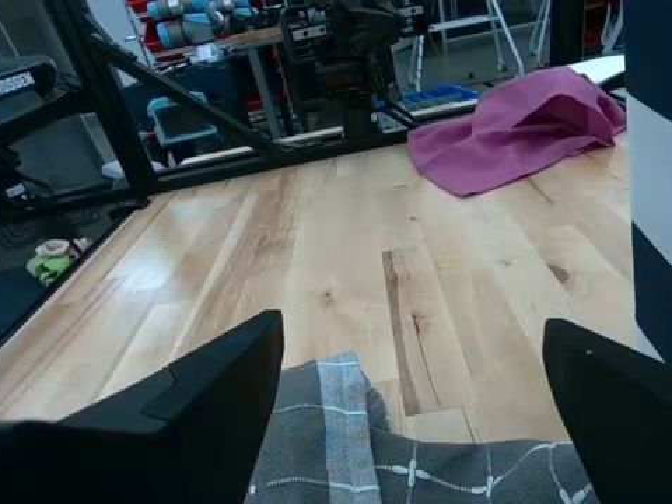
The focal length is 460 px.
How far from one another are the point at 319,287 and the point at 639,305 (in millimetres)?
229

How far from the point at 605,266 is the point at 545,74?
27.6 centimetres

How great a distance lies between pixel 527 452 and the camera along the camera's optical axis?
17.5 cm

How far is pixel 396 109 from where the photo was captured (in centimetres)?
61.0

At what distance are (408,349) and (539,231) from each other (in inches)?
6.53

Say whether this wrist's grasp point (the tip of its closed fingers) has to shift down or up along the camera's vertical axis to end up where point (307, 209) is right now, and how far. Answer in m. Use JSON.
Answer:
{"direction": "up", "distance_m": 0.067}

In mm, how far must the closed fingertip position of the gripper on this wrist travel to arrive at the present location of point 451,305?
215

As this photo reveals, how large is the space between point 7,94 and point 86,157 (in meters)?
0.207

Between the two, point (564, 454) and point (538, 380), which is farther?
point (538, 380)

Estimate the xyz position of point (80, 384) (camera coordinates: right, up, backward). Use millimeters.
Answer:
(-184, -96, -339)

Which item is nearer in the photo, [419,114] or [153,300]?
[153,300]

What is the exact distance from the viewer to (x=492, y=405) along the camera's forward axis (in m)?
0.236

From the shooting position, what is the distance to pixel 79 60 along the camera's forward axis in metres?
0.594

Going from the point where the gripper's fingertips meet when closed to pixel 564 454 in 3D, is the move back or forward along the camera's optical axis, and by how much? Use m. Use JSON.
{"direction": "forward", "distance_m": 0.060}

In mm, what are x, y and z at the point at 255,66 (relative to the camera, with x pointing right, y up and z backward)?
(-317, 740, -1827)

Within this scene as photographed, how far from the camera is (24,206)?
0.695 metres

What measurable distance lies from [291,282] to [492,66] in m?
3.212

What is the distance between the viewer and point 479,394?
24.5 cm

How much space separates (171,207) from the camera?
2.032 ft

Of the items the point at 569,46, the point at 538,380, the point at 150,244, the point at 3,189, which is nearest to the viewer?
the point at 538,380

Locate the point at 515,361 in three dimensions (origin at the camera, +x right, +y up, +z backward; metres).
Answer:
(0.106, -0.065, -0.256)

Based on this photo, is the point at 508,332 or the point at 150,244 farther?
the point at 150,244

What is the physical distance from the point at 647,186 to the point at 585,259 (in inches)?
6.47

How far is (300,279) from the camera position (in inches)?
15.37

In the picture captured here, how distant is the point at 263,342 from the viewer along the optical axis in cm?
9.1

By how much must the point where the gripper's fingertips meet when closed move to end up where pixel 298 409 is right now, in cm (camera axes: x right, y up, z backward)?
(-3.7, -5.5, -10.5)

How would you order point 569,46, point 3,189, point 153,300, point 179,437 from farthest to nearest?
point 569,46 > point 3,189 > point 153,300 > point 179,437
